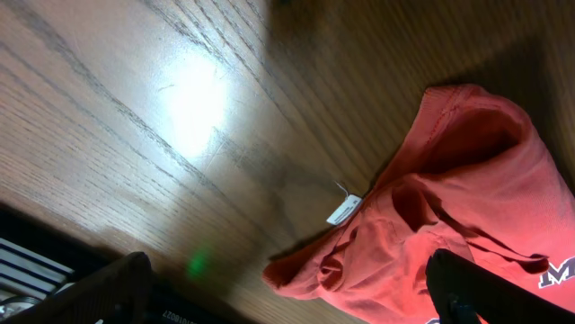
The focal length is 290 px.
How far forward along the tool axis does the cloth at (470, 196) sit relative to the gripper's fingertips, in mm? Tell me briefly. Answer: Roughly 76 millimetres.
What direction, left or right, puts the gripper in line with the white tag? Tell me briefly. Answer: Right, I think.
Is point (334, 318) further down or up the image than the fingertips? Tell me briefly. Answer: In the image, point (334, 318) appears further down.
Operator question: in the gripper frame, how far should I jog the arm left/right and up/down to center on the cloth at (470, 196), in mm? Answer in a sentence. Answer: It's 109 millimetres to the right and 22 millimetres down in the gripper's frame.
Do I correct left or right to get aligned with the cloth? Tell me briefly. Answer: Should be right.
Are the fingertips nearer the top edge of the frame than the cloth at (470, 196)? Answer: No.
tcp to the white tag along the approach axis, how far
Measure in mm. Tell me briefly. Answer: Approximately 106 millimetres.
